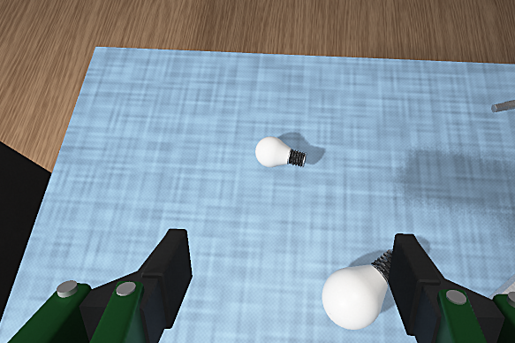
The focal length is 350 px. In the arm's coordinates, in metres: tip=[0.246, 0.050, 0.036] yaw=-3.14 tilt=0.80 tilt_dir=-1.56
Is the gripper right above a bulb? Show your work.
Bulb: at (357, 293)
Going straight down, the gripper lands at: (289, 286)
Gap right in the image ≈ 0.038 m
Gap up in the image ≈ -0.005 m
Image right, in the arm's axes = (cos(yaw), sin(yaw)) = (cos(-3.14), sin(-3.14)) = (-1.000, -0.002)
Image up, in the arm's axes = (-sin(yaw), cos(yaw)) = (0.002, -1.000)
Move = gap right · image right + gap up · image up = 0.038 · (-1.000, -0.002) + (-0.005) · (0.002, -1.000) = (-0.038, 0.005) m
New position = tip + move = (0.246, 0.050) + (-0.038, 0.005) = (0.208, 0.055) m
Length of the move = √((-0.038)² + 0.005²) = 0.038 m
Lined up (within 0.02 m)? 0.038 ≥ 0.02, so no
